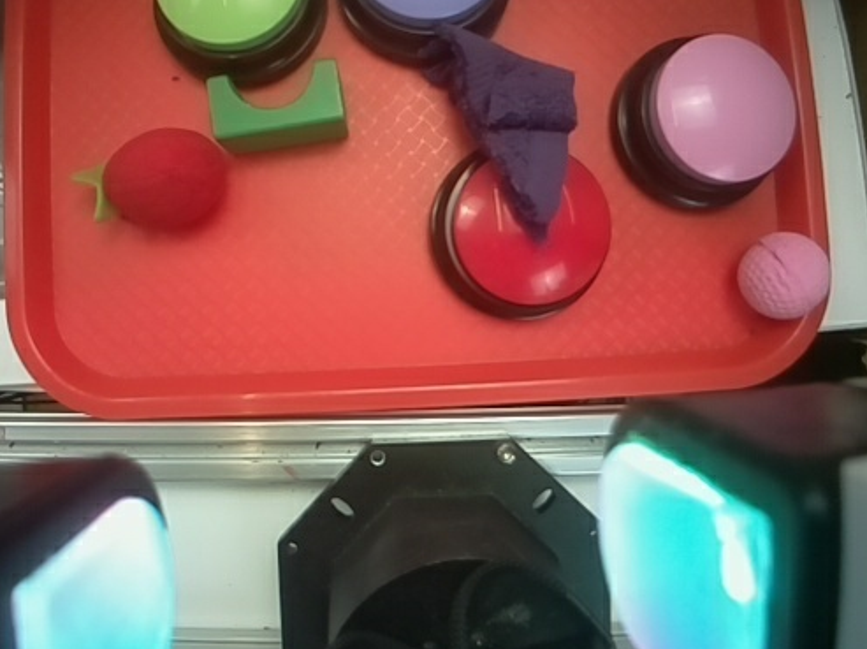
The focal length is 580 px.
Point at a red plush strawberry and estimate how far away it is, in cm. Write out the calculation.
Location: (167, 178)
Opposite edges: (76, 179), (225, 179)
Span in pixels = 225 − 76 = 149 px
True span ≈ 7.0 cm
Depth = focal length × true span ÷ span in pixels = 580 × 7.0 ÷ 149 = 27.2 cm
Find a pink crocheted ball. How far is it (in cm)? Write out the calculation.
Location: (783, 275)
Opposite edges: (737, 277), (829, 277)
Span in pixels = 829 − 737 = 92 px
True span ≈ 4.2 cm
Depth = focal length × true span ÷ span in pixels = 580 × 4.2 ÷ 92 = 26.5 cm
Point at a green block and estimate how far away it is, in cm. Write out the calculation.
Location: (282, 116)
Opposite edges: (212, 118), (342, 98)
Span in pixels = √((342 − 212)² + (118 − 98)²) = 132 px
True span ≈ 5.9 cm
Depth = focal length × true span ÷ span in pixels = 580 × 5.9 ÷ 132 = 25.9 cm
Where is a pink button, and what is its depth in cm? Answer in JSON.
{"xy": [720, 111], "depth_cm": 25.6}
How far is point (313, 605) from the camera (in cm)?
25.8
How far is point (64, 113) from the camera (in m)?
0.282
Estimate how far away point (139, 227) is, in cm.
28.1
